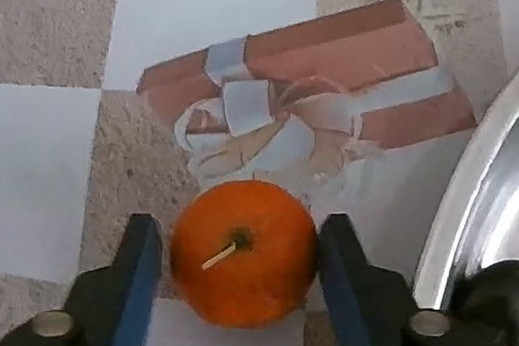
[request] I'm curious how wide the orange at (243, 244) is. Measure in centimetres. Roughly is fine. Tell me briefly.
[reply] About 3 cm across.
